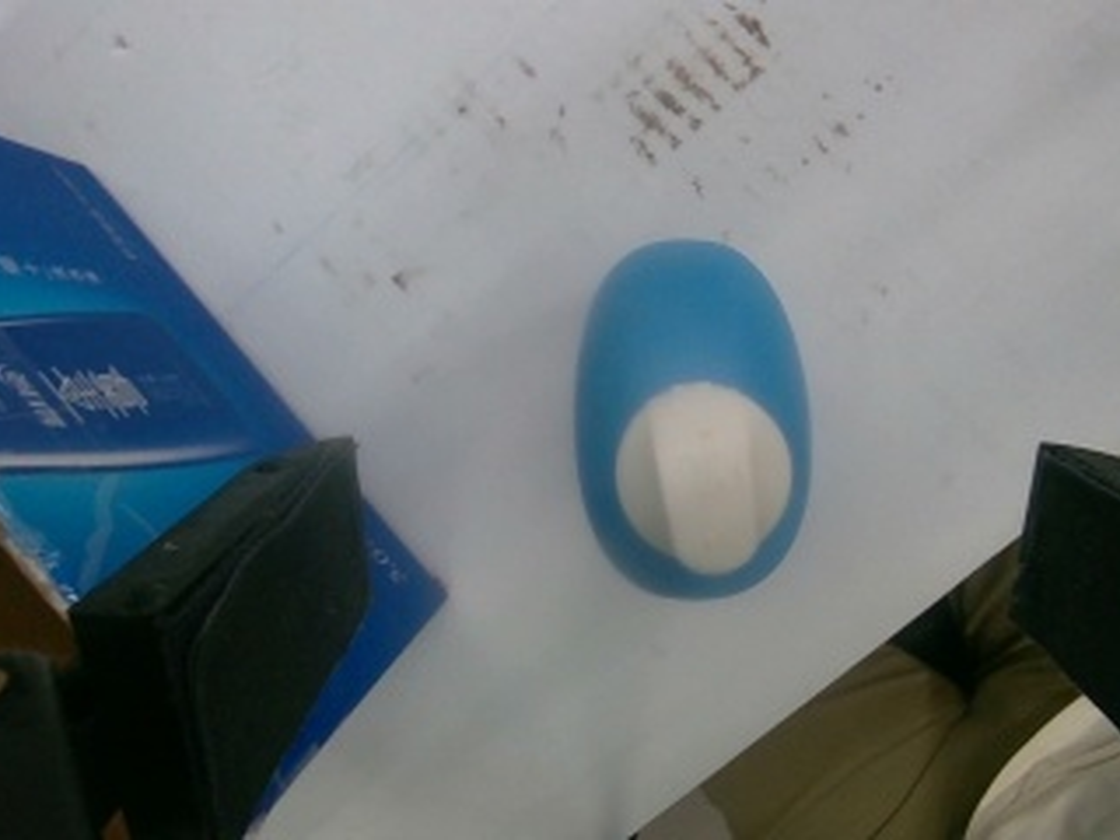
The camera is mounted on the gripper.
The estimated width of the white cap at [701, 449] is 0.032 metres.
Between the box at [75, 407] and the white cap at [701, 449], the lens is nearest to the white cap.
